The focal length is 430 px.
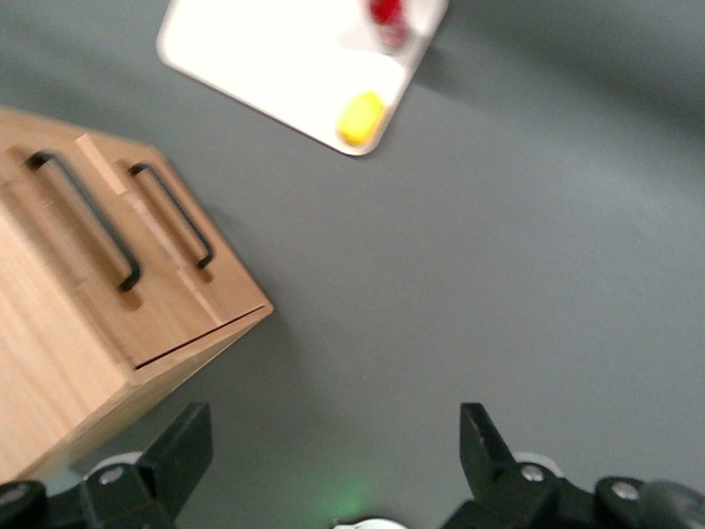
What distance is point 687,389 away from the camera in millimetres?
607

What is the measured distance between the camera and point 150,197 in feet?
1.885

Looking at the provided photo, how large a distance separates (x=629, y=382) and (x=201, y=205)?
71.6cm

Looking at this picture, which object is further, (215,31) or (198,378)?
(198,378)

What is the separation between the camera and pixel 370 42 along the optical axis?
2.029 feet

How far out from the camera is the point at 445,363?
66.1 cm

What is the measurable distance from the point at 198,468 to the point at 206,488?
2.458 feet

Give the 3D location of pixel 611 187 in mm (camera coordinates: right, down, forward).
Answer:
(358, -109, 592)

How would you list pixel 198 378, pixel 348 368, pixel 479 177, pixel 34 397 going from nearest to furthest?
1. pixel 34 397
2. pixel 479 177
3. pixel 348 368
4. pixel 198 378

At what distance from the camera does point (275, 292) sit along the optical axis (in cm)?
69.3

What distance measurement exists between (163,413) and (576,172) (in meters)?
0.785

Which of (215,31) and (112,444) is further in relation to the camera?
(112,444)

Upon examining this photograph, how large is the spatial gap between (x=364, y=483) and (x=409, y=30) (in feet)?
2.341

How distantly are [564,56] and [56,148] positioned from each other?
0.654 metres

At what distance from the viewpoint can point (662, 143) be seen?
575 mm

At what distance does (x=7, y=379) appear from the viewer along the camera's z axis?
0.387 m

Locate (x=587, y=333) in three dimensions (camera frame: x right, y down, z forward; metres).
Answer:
(0.339, 0.100, 0.621)

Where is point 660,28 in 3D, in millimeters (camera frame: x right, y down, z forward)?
(403, -315, 560)

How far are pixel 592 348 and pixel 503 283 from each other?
0.160 m

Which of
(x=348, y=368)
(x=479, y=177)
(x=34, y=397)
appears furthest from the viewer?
(x=348, y=368)

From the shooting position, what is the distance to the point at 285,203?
67.2cm

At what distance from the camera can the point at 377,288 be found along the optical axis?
66.4cm

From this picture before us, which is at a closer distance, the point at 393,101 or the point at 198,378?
the point at 393,101
